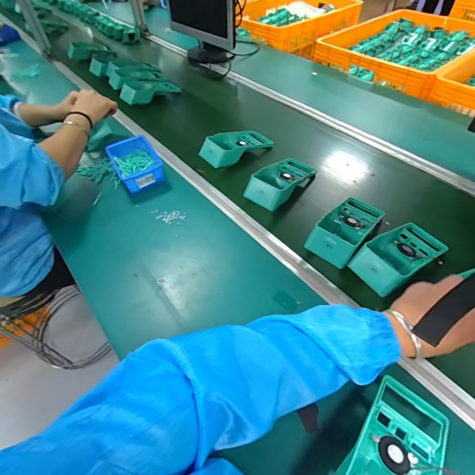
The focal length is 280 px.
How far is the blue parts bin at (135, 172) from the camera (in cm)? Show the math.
Edge pixels: (126, 139), (148, 187)
Physical size: about 12.9 cm
Size in the image = sqrt((148 - 126)^2 + (187 - 139)^2) = 53 px
Distance = focal length * physical size / size in the image = 280 * 12.9 / 53 = 68.2 cm
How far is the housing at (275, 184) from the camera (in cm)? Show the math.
Edge pixels: (252, 202), (300, 162)
Physical size: about 14.0 cm
Size in the image = sqrt((300 - 252)^2 + (202 - 162)^2) = 62 px
Distance = focal length * physical size / size in the image = 280 * 14.0 / 62 = 63.2 cm
